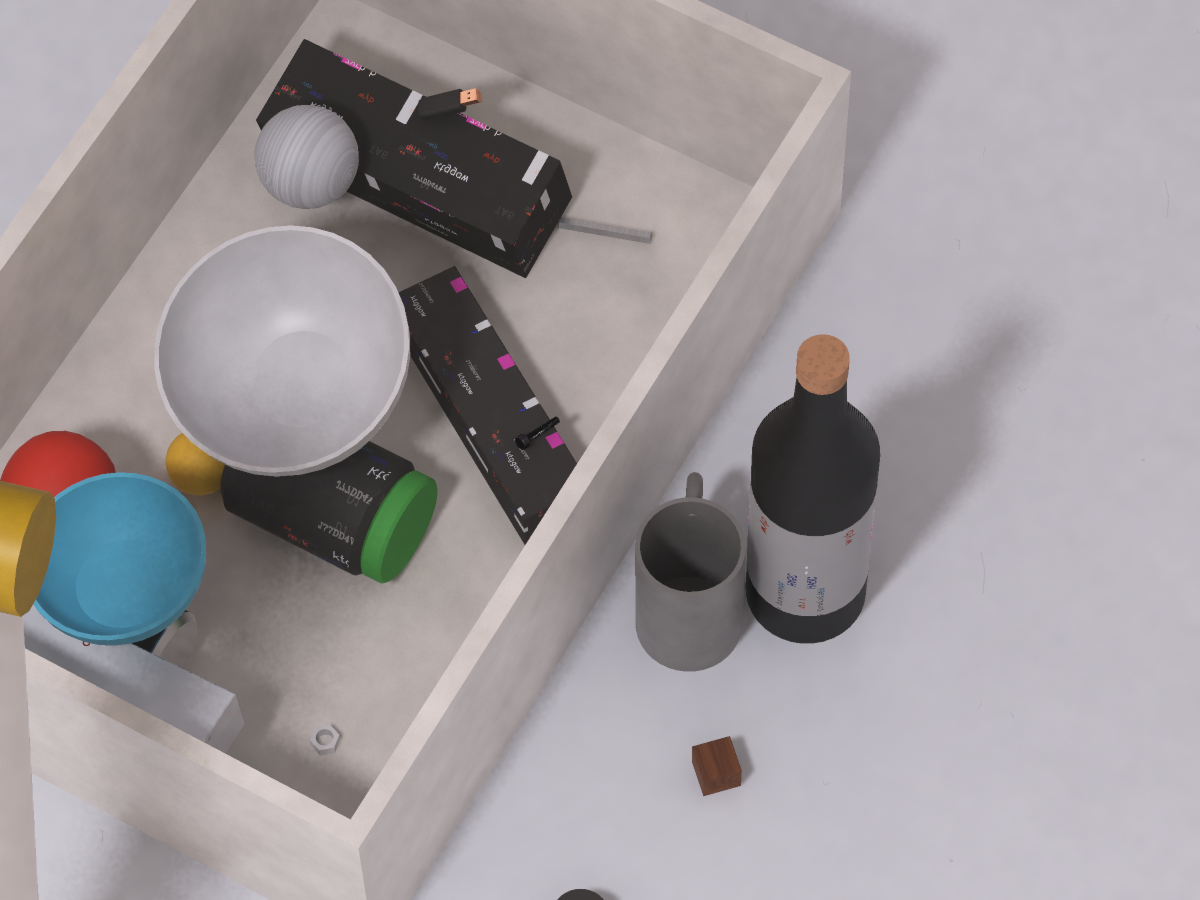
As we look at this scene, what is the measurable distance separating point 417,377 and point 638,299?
154mm

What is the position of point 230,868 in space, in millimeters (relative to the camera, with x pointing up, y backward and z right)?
(-254, -2575, -224)

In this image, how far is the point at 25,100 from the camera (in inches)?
112.45

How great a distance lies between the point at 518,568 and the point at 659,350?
0.553 ft

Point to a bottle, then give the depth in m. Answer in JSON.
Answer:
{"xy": [812, 503], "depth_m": 2.496}

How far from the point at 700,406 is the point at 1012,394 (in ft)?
0.68

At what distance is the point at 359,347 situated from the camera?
8.681 ft

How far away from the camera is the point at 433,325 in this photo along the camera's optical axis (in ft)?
8.94

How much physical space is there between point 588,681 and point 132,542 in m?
0.30

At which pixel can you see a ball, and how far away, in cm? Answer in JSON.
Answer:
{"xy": [306, 156], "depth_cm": 269.3}

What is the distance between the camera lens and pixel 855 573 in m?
2.60

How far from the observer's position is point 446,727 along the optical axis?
2476 mm

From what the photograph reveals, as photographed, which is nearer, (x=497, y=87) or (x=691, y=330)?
(x=691, y=330)

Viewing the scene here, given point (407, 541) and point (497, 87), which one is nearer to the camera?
point (407, 541)

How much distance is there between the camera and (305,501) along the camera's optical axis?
2.63m

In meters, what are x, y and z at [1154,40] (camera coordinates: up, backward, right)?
(0.277, -2.870, 0.374)

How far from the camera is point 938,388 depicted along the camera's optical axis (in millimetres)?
2747

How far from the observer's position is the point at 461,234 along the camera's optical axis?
9.071 ft
